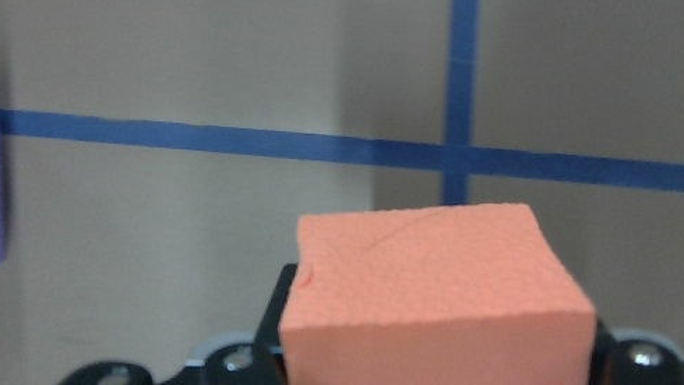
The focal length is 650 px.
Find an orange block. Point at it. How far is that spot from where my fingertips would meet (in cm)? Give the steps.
Where the fingertips would meet: pixel (422, 295), depth ≈ 15.9 cm
Orange block: pixel (437, 327), depth ≈ 11.6 cm
Ahead = object depth − fingertip depth = 11.6 − 15.9 = -4.3 cm
Right of the fingertips ≈ 0.0 cm
Down from the fingertips ≈ -0.5 cm
Total distance = √(ahead² + right² + down²) = √((-4.3)² + 0.0² + (-0.5)²) = 4.3 cm
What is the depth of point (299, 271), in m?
0.132
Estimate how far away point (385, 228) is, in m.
0.148
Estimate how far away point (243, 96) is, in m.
0.235
